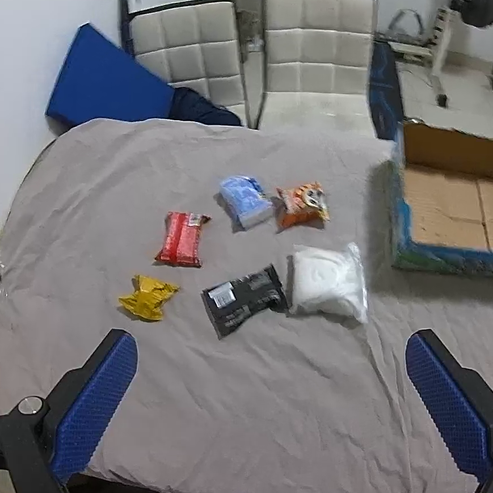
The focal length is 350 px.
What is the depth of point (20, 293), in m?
0.518
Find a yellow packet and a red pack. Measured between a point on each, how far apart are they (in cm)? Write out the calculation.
Yellow packet: pixel (152, 293), depth ≈ 49.1 cm
Red pack: pixel (183, 227), depth ≈ 57.1 cm
Gap across the image ≈ 10.3 cm
Depth gap = 57.1 − 49.1 = 8.0 cm
Distance = √(gap across the image² + depth gap²) = √(10.3² + 8.0²) = 13.0 cm
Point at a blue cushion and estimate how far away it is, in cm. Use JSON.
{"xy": [98, 83], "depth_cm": 83.3}
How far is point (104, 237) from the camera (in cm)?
58.4
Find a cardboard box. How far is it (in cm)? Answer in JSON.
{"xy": [476, 206], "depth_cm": 62.4}
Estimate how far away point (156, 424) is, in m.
0.422
